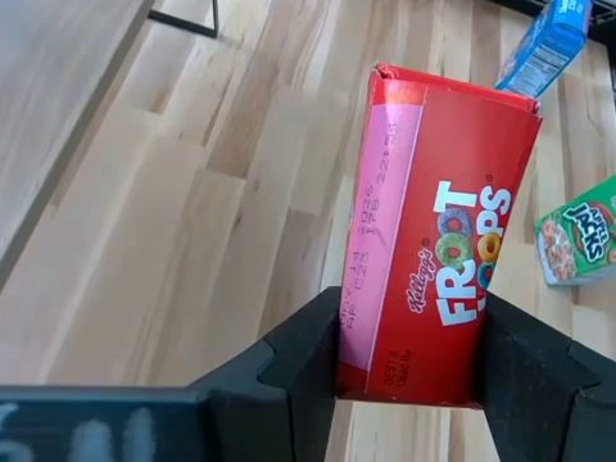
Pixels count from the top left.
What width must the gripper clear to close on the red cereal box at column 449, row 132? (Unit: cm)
About 3.1 centimeters.
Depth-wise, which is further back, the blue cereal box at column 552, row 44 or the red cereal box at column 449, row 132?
The blue cereal box.
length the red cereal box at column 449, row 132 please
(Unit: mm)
About 65 millimeters.
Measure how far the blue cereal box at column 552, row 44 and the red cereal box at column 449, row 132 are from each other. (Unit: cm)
~42.1 centimeters
